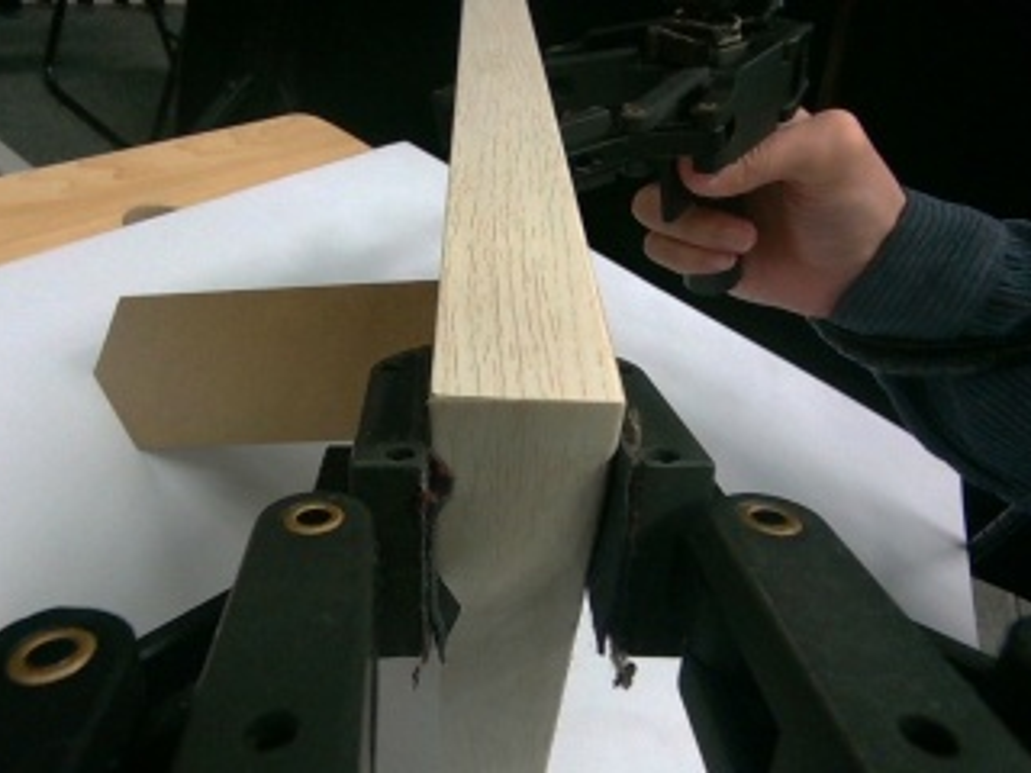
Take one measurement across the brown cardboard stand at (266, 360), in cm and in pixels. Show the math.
Real size ≈ 5.6 cm
Edges: (263, 291), (271, 443)
Size in the image = √((271 − 263)² + (443 − 291)²) = 152 px
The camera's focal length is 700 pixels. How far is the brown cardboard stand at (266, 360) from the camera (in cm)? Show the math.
Depth = focal length × real size ÷ size in the image = 700 × 5.6 ÷ 152 = 25.8 cm
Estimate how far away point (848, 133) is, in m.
0.259
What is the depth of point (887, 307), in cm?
29.2
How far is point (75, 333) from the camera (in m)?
0.318
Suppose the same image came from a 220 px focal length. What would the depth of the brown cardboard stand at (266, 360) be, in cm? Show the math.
Depth = focal length × real size ÷ size in the image = 220 × 5.6 ÷ 152 = 8.1 cm
